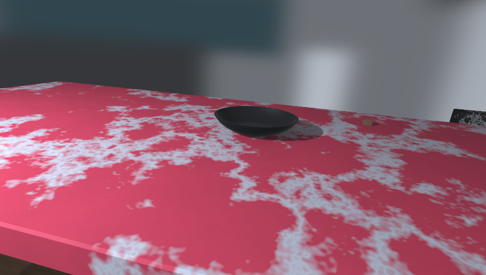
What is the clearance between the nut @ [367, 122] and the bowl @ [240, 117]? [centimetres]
15.5
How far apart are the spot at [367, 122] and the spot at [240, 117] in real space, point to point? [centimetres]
23.5
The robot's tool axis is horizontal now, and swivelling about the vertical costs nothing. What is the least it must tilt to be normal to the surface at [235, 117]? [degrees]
55
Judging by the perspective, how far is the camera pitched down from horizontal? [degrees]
19
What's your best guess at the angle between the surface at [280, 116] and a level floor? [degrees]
46
